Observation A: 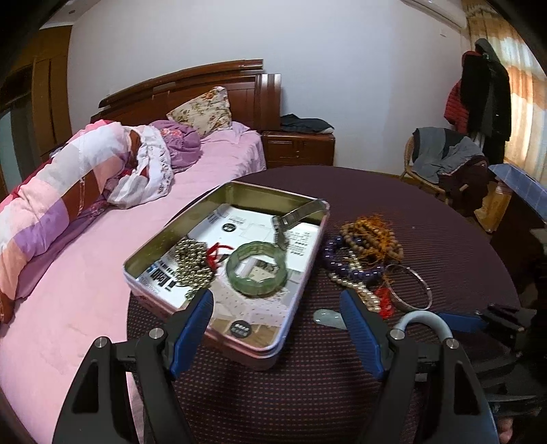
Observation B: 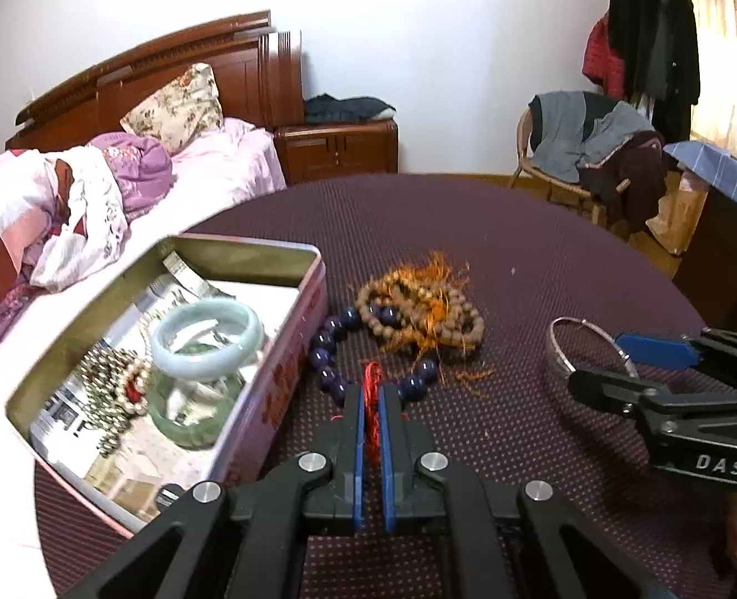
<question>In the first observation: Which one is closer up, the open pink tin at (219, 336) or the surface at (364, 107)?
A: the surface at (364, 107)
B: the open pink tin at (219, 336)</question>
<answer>B</answer>
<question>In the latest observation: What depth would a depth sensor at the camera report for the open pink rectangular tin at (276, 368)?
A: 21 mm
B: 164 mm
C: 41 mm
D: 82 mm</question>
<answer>B</answer>
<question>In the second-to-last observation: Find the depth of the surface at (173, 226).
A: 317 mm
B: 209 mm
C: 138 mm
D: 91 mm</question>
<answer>B</answer>
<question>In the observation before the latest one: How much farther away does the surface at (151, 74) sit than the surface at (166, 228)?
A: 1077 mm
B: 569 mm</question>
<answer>A</answer>
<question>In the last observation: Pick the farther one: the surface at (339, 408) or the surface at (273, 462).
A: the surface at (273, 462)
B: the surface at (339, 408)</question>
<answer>B</answer>
